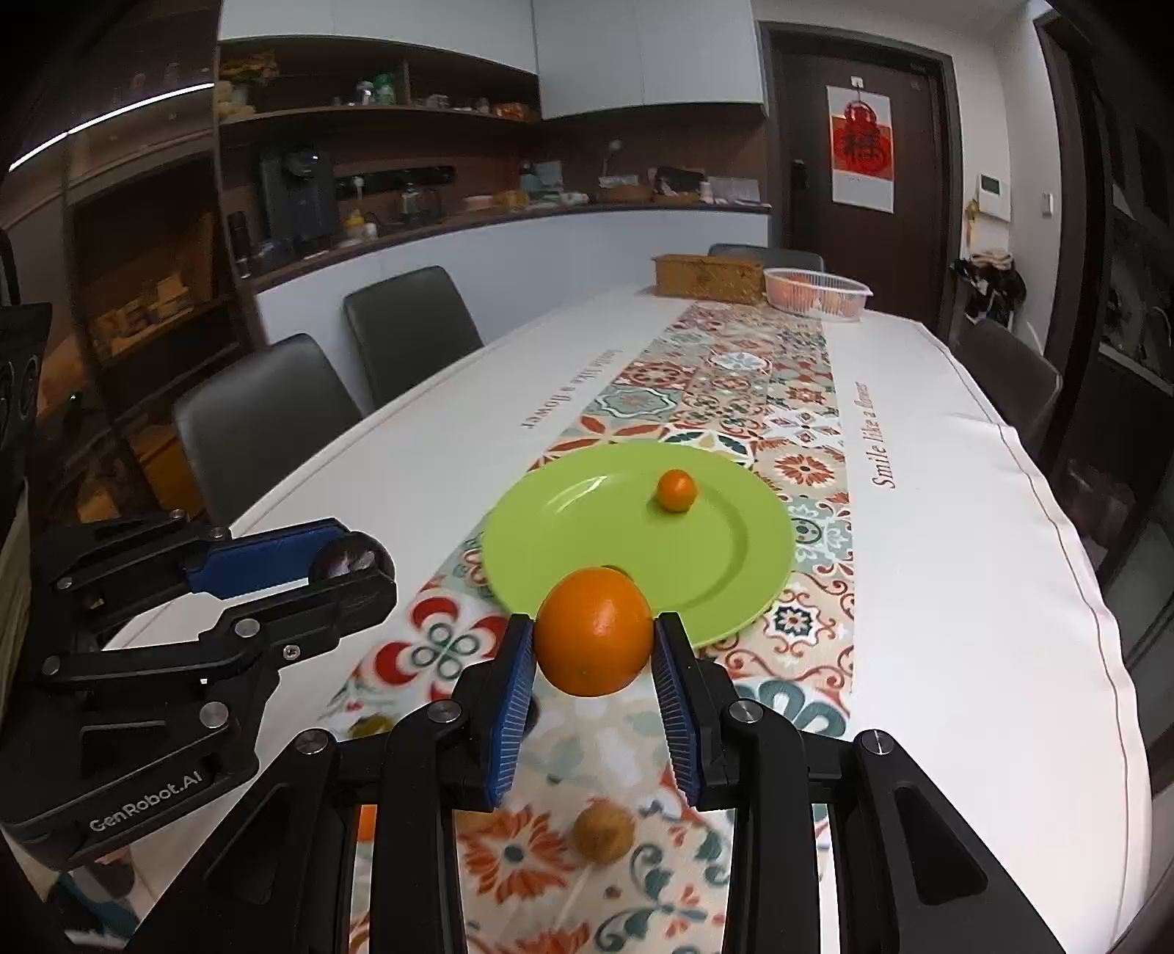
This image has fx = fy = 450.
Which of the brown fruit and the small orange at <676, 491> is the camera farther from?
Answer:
The small orange.
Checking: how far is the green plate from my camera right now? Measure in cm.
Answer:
33.8 cm.
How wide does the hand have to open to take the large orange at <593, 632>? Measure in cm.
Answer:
3.0 cm.
